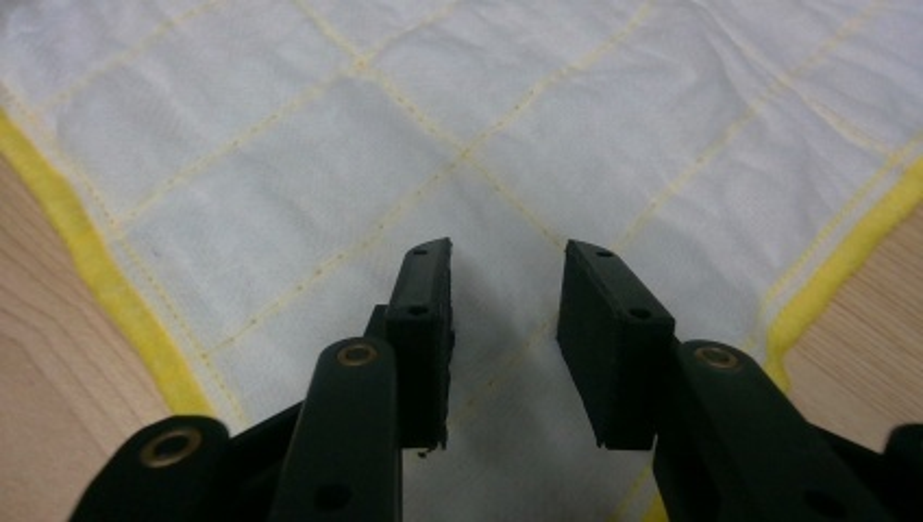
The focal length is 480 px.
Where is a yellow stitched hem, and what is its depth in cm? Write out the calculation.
Location: (120, 299)
Opposite edges: (82, 278), (113, 257)
Span in the image = sqrt((113 - 82)**2 + (278 - 257)**2) = 37 px
True span ~ 1.1 cm
Depth = focal length * true span / span in the image = 480 * 1.1 / 37 = 14.3 cm
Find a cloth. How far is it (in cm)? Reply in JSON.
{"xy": [271, 140], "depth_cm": 15.6}
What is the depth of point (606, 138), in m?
0.16
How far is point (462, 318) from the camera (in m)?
0.14
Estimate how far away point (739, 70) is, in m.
0.17
